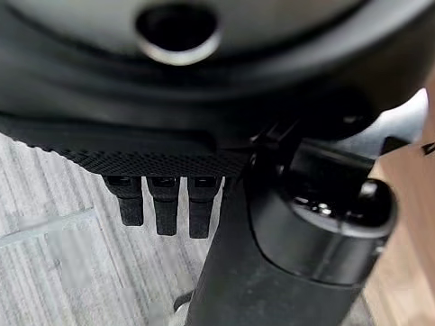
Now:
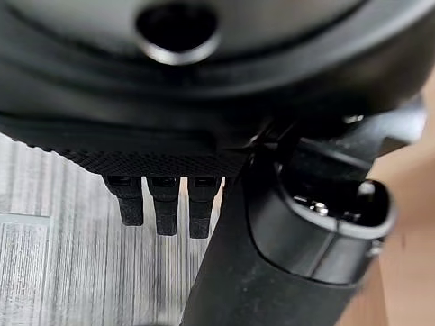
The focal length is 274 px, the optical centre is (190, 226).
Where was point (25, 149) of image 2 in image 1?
[43, 155]
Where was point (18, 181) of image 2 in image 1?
[53, 186]
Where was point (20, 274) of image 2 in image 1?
[93, 266]
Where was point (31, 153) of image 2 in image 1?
[51, 155]
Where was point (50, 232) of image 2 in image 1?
[100, 220]
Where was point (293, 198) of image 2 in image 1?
on the gripper
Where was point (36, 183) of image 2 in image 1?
[68, 181]
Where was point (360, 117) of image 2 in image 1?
on the gripper
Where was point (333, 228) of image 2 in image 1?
on the gripper
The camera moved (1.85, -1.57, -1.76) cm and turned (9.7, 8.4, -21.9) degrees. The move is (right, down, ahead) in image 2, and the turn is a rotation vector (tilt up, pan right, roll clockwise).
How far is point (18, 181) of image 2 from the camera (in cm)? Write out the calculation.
Match in image 1: (53, 186)
Lens distortion: small
With the camera's turn undone = (53, 186) rotated by (-9.7, -8.4, 21.9) degrees = (22, 172)
Parallax in y = 172 - 181 = -9 px, too small to triangulate
Depth by eye ≈ 60.1 cm
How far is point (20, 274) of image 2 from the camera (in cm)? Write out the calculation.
Match in image 1: (93, 266)
Lens distortion: small
With the camera's turn undone = (93, 266) rotated by (-9.7, -8.4, 21.9) degrees = (24, 267)
Parallax in y = 267 - 274 = -7 px, too small to triangulate
Depth by eye ≈ 56.7 cm
